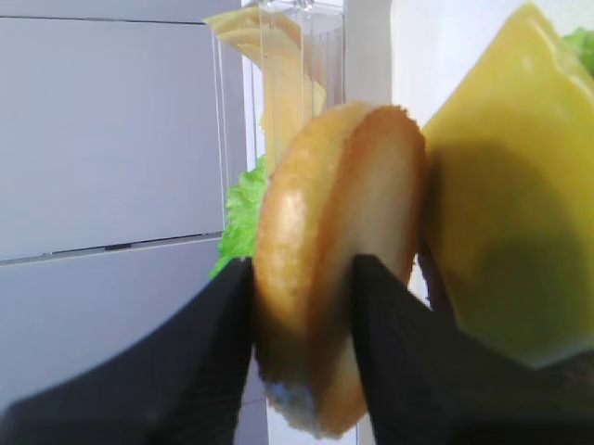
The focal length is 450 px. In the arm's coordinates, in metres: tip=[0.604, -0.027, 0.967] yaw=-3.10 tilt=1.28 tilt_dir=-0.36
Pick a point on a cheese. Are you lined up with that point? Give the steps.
Cheese: pixel (506, 251)
Going straight down, the gripper lands at: (479, 292)
Gap right in the picture ≈ 0.012 m
Gap up in the picture ≈ 0.014 m
Picture right, in the arm's axes = (cos(yaw), sin(yaw)) = (cos(-3.10), sin(-3.10)) = (-0.999, -0.042)
Picture up, in the arm's axes = (-sin(yaw), cos(yaw)) = (0.042, -0.999)
Move = gap right × picture right + gap up × picture up = 0.012 × (-0.999, -0.042) + 0.014 × (0.042, -0.999) = (-0.011, -0.014) m
New position = tip + move = (0.604, -0.027) + (-0.011, -0.014) = (0.593, -0.041) m
Length of the move = √((-0.011)² + (-0.014)²) = 0.018 m
Lined up (within 0.02 m)? 0.018 < 0.02, so yes
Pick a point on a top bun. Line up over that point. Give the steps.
Top bun: pixel (334, 269)
Going straight down, the gripper lands at: (479, 292)
Gap right in the picture ≈ 0.015 m, ignoring height (the point only appears left of the landing spot because of the viewpoint)
Gap up in the picture ≈ 0.011 m
Picture right, in the arm's axes = (cos(yaw), sin(yaw)) = (cos(-3.10), sin(-3.10)) = (-0.999, -0.042)
Picture up, in the arm's axes = (-sin(yaw), cos(yaw)) = (0.042, -0.999)
Move = gap right × picture right + gap up × picture up = 0.015 × (-0.999, -0.042) + 0.011 × (0.042, -0.999) = (-0.015, -0.012) m
New position = tip + move = (0.604, -0.027) + (-0.015, -0.012) = (0.589, -0.039) m
Length of the move = √((-0.015)² + (-0.012)²) = 0.019 m
Already lined up (within 0.02 m)? 0.019 < 0.02, so yes
